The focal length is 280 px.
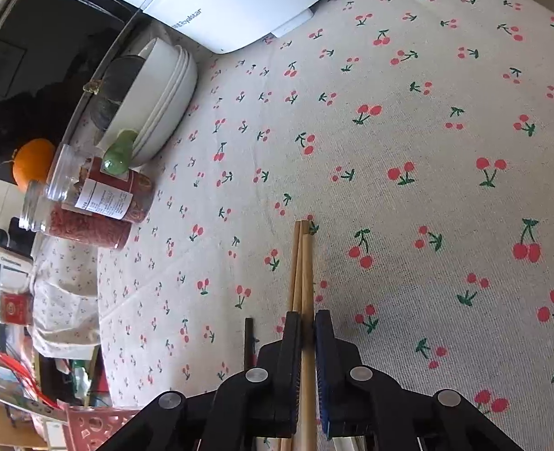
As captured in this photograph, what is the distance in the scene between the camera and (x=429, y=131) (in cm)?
11.6

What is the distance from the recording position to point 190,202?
23.4 centimetres

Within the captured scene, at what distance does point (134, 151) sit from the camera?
26.6 cm

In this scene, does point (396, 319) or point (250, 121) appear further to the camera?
point (250, 121)

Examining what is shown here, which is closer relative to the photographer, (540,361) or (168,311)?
(540,361)

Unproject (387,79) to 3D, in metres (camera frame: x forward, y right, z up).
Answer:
(0.139, 0.061, 0.086)

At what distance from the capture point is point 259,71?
225 millimetres

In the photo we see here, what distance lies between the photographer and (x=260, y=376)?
77mm

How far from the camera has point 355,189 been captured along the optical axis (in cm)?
13.6

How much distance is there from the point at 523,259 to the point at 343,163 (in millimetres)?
100

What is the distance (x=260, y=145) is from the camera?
7.58 inches

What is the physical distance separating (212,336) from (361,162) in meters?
0.142

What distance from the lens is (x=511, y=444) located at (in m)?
0.034

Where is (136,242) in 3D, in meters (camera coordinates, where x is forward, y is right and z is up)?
(0.296, -0.162, -0.017)

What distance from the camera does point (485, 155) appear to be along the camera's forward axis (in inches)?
3.76

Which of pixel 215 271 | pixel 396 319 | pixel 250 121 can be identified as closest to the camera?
pixel 396 319

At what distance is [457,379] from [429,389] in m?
0.012

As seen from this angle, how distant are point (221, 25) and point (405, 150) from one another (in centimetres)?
20.2

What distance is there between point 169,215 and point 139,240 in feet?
0.224

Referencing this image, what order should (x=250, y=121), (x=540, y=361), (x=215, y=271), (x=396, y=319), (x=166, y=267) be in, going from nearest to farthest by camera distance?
1. (x=540, y=361)
2. (x=396, y=319)
3. (x=215, y=271)
4. (x=250, y=121)
5. (x=166, y=267)

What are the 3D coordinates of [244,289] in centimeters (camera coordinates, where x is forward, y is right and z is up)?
(16.8, -2.0, -3.8)

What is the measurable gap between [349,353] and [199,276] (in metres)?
0.138
